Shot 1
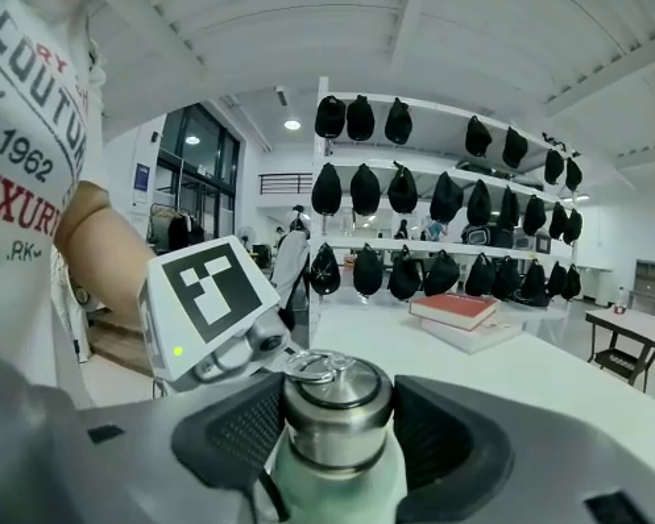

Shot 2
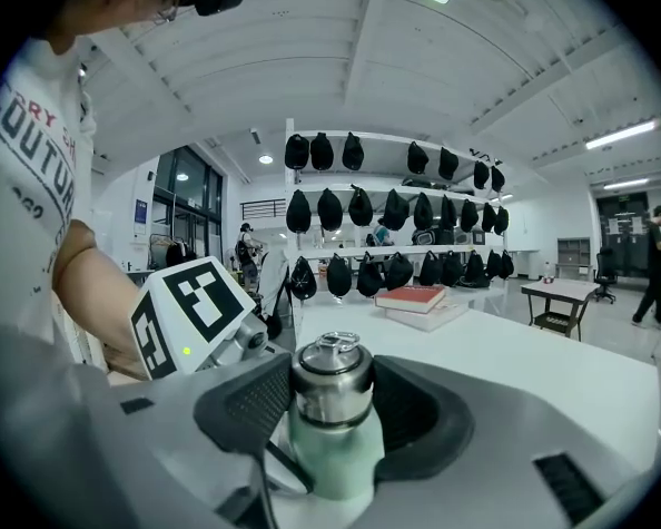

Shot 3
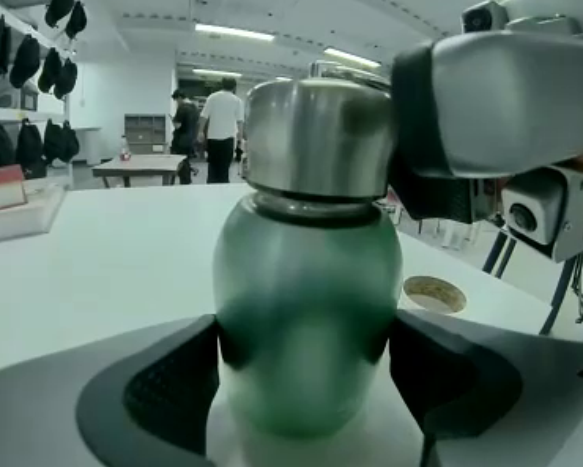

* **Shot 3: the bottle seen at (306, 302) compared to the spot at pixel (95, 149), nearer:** The bottle seen at (306, 302)
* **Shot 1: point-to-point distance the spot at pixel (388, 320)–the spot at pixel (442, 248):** 658mm
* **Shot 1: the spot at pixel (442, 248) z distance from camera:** 968mm
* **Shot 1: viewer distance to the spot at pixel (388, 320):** 544mm
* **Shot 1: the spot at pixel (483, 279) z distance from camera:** 880mm
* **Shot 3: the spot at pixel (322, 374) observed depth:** 91mm
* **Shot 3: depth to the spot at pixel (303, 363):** 89mm
